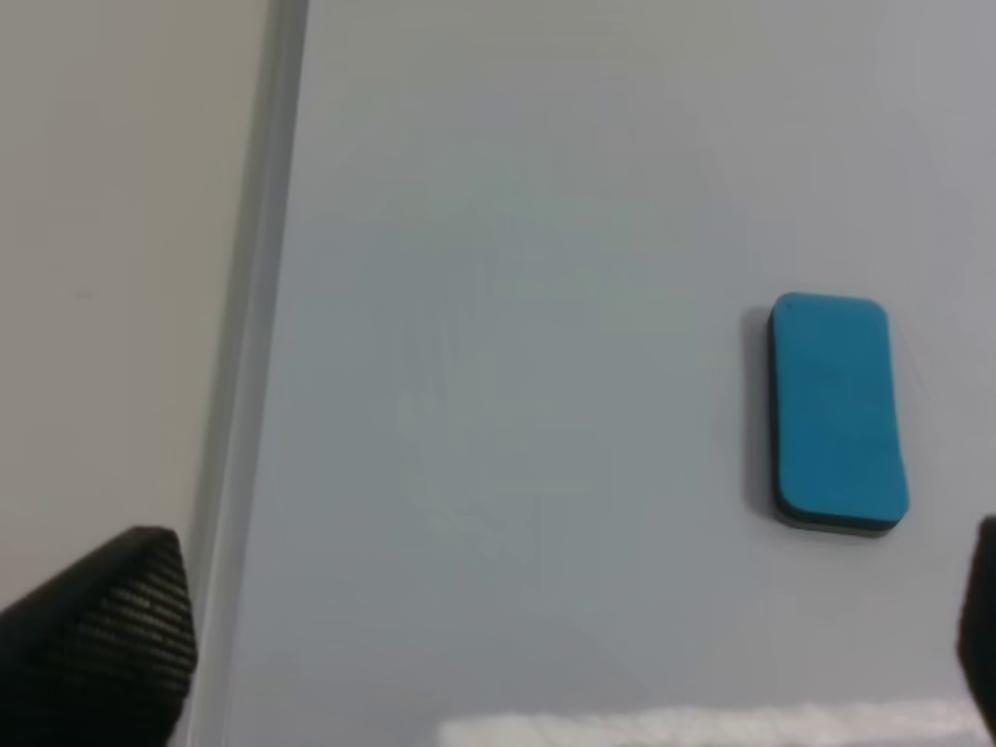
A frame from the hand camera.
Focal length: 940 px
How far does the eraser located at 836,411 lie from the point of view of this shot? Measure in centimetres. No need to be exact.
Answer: 41cm
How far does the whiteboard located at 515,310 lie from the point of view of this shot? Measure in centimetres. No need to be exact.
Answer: 46cm
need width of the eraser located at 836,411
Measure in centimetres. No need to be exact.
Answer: 5cm
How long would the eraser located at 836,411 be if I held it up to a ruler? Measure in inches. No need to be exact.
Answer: 4in
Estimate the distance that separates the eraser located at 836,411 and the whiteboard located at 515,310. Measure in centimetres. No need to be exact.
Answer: 15cm
